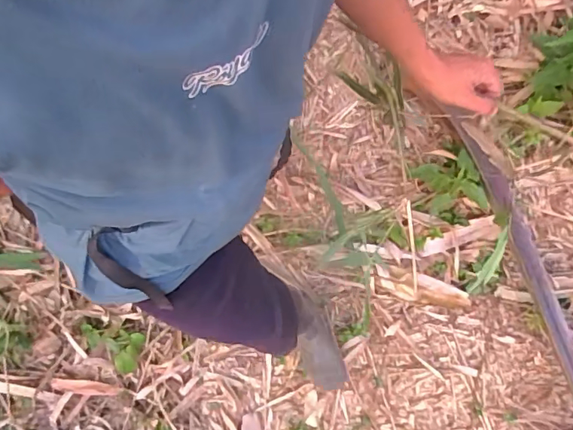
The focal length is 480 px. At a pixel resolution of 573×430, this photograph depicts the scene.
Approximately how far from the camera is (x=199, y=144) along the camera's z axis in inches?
12.71

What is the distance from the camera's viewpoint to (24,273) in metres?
1.405

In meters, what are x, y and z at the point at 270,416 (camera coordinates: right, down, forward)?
(-0.044, 0.552, 1.326)

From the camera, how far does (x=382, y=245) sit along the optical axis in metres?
1.444

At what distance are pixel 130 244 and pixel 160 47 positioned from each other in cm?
30.4

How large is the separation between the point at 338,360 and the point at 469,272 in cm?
47.6

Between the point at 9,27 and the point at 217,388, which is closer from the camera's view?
the point at 9,27

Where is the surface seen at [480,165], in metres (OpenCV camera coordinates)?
(0.531, -0.137, 1.364)

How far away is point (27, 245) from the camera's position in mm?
1458

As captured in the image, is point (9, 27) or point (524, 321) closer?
point (9, 27)

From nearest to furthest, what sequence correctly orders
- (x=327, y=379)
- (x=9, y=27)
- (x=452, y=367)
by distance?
1. (x=9, y=27)
2. (x=327, y=379)
3. (x=452, y=367)

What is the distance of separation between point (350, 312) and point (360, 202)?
13.22 inches

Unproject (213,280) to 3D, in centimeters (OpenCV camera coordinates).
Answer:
(-10.7, 9.6, 70.7)

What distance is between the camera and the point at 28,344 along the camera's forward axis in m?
1.300

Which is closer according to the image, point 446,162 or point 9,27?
point 9,27

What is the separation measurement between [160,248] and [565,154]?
1.418m

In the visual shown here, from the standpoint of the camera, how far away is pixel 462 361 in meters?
1.390

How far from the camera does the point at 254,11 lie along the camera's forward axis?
0.263 metres

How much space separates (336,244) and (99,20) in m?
1.260

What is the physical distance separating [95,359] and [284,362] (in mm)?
528

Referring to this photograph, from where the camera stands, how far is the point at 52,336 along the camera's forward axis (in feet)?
4.503

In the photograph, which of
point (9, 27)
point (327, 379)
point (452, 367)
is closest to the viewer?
point (9, 27)

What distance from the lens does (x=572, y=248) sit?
1.471 meters
